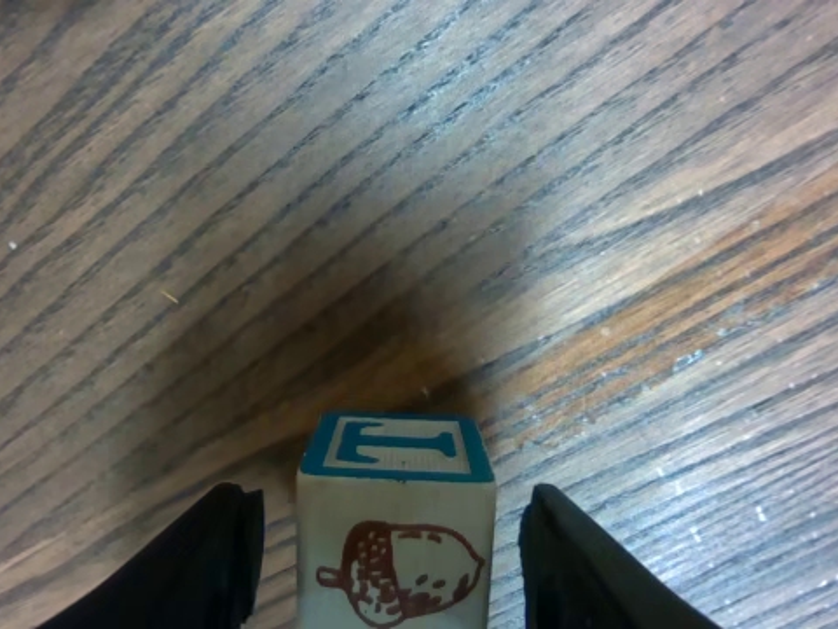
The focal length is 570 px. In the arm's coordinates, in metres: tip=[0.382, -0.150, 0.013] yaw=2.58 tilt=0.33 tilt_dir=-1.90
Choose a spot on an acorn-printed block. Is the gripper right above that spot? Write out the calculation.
Acorn-printed block: pixel (395, 479)
Going straight down, the gripper lands at: (366, 516)
Error right in the picture ≈ 0.005 m
Error up in the picture ≈ 0.011 m
Picture right, in the arm's axes = (cos(yaw), sin(yaw)) = (cos(2.58), sin(2.58)) = (-0.846, 0.533)
Picture up, in the arm's axes = (-sin(yaw), cos(yaw)) = (-0.533, -0.846)
Move = error right × picture right + error up × picture up = 0.005 × (-0.846, 0.533) + 0.011 × (-0.533, -0.846) = (-0.010, -0.007) m
New position = tip + move = (0.382, -0.150) + (-0.010, -0.007) = (0.372, -0.157) m
Distance to move = √((-0.010)² + (-0.007)²) = 0.012 m
Lined up (within 0.02 m)? 0.012 < 0.02, so yes
